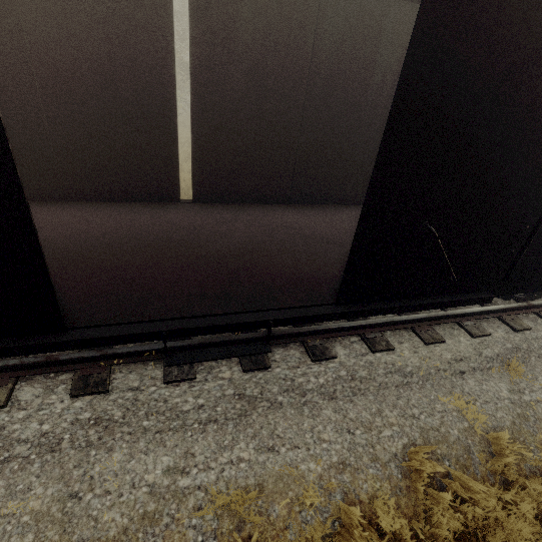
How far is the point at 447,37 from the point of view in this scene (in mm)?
2548

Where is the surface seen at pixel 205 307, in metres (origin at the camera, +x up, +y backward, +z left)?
(-0.40, -3.44, 0.70)

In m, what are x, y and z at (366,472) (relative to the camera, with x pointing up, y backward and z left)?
(-2.33, -3.57, -1.10)

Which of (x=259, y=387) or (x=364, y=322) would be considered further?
(x=364, y=322)

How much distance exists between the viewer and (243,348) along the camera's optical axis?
11.2ft

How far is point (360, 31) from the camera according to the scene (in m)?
5.42

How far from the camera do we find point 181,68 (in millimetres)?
20163

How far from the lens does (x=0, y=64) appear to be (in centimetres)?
436

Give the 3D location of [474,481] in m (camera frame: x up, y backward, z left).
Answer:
(-2.39, -3.49, -2.30)

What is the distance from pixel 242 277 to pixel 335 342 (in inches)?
79.9

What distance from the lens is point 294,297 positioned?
3.80m

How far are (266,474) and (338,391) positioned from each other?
150 centimetres

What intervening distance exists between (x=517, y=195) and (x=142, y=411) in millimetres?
4963

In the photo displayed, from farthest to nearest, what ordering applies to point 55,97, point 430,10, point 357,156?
point 357,156 > point 55,97 > point 430,10

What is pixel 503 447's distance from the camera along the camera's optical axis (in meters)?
3.96

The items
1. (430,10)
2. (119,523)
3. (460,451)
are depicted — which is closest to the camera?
(430,10)

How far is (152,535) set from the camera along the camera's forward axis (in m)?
2.85

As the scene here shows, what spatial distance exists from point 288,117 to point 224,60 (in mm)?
1334

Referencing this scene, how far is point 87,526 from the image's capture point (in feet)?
9.18

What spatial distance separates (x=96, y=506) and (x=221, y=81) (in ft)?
18.9

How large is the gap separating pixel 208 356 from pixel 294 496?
175 cm

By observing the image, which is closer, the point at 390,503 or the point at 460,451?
the point at 390,503

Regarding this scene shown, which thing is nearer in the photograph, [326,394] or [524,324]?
[326,394]
